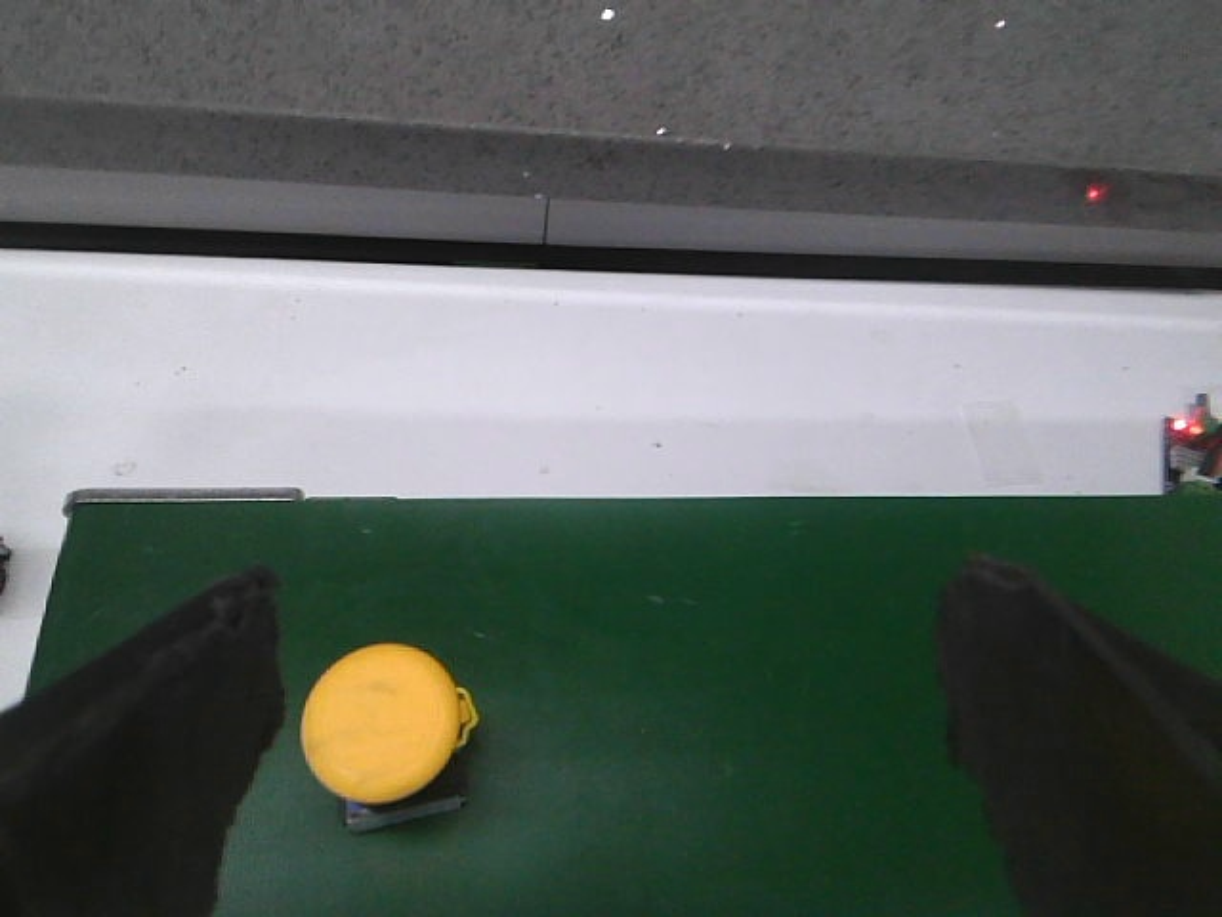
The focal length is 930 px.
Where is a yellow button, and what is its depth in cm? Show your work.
Location: (388, 715)
Edges: (328, 670), (435, 777)
Apparent size = sqrt((435 - 328)^2 + (777 - 670)^2) = 151 px
Physical size: about 4.2 cm
Distance = focal length * physical size / apparent size = 930 * 4.2 / 151 = 25.9 cm
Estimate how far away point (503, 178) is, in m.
0.427
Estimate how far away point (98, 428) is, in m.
0.408
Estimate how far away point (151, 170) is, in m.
0.417
